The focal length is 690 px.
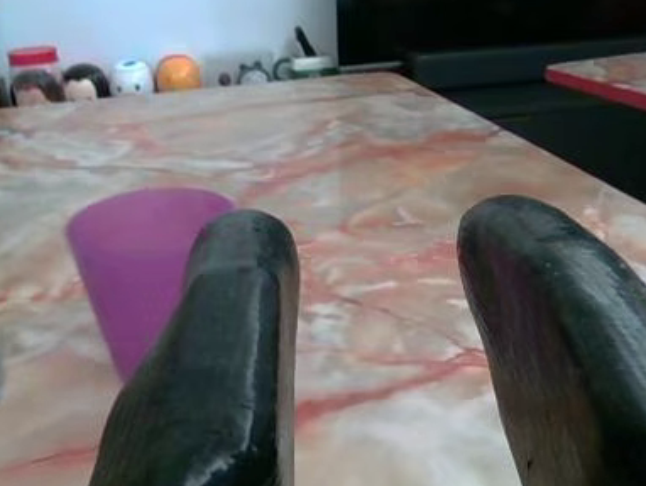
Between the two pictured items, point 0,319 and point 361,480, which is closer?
point 361,480

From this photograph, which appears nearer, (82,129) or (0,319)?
(0,319)

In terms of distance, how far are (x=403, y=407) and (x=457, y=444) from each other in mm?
33

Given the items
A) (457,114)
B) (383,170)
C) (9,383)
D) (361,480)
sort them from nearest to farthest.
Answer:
(361,480)
(9,383)
(383,170)
(457,114)

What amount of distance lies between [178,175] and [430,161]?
230 mm

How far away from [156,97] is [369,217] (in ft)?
1.74

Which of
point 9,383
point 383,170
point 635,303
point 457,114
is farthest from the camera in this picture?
point 457,114

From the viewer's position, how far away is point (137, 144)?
0.72 metres

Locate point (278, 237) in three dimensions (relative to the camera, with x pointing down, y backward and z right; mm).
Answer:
(-1, -91, -6)

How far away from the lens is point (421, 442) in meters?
0.29

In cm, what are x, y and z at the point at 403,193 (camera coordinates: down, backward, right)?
(-3.9, -55.6, 6.4)

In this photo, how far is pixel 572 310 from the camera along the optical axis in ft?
0.22

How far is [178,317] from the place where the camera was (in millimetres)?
72

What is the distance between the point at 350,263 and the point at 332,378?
4.93 inches

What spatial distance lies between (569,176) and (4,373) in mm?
452

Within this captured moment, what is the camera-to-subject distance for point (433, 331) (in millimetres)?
365

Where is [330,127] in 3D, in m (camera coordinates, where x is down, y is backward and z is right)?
(-0.125, -0.752, 0.007)

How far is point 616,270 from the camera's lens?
7.4 cm

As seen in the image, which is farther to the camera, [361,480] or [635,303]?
[361,480]

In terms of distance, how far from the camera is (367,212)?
0.52 metres

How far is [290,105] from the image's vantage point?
2.796 ft

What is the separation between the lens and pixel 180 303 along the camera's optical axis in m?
0.07

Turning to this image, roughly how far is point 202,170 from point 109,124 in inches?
9.51
